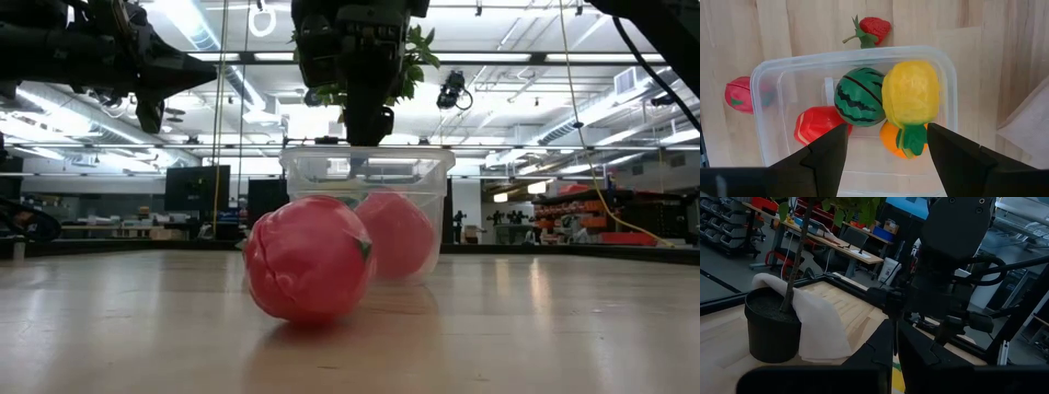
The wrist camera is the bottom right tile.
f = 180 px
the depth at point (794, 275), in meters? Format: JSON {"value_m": 0.333}
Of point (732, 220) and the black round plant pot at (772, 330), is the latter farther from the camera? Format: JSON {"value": false}
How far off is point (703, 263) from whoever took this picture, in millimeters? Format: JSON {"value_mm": 2621}
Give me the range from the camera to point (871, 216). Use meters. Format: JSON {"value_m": 0.306}
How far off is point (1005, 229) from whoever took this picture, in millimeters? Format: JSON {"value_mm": 4830}
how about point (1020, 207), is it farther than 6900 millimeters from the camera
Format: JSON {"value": false}
